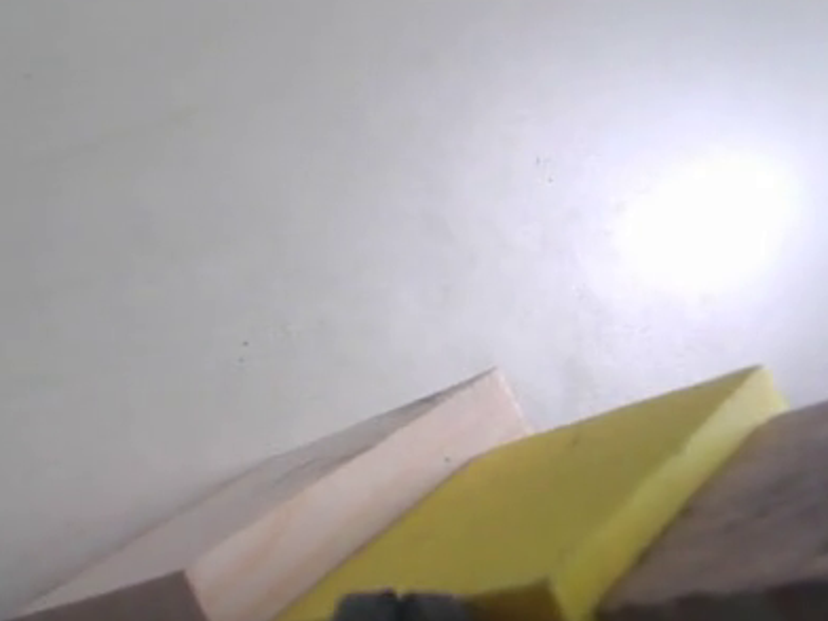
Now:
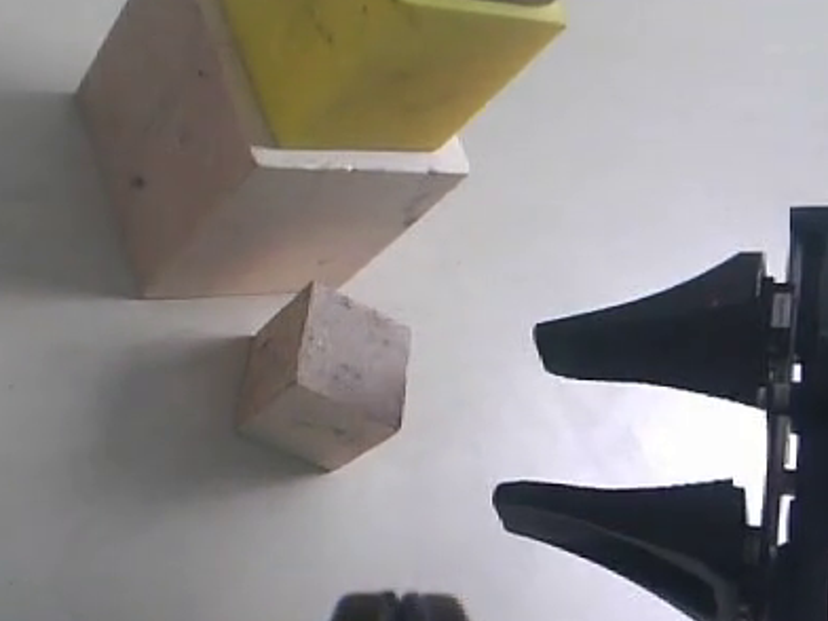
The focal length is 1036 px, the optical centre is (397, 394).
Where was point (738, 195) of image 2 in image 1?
[799, 243]
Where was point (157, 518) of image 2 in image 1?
out of view
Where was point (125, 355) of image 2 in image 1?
out of view
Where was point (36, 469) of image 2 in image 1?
out of view
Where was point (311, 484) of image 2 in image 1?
out of view
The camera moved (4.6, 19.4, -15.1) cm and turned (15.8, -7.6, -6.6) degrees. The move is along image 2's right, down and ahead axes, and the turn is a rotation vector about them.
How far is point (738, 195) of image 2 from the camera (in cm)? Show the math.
Match in image 1: (799, 243)
Lens distortion: small
Corrected for the turn = (799, 243) rotated by (-15.8, 7.6, 6.6) degrees = (968, 589)
Disparity in y = 589 - 195 = 394 px
Pixels from centre = 589 - 394 = 195 px
Depth = (focal length · move down - pixels from centre · move ahead) / disparity = (1036 · 19.4 - 195 · (-15.1)) / 394 = (20098.4 - (-2944.5)) / 394 = 23042.9 / 394 = 58.5 cm
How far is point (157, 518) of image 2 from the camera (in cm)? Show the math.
Match in image 1: out of view, so can't triangulate
Depth by eye ≈ 30.4 cm
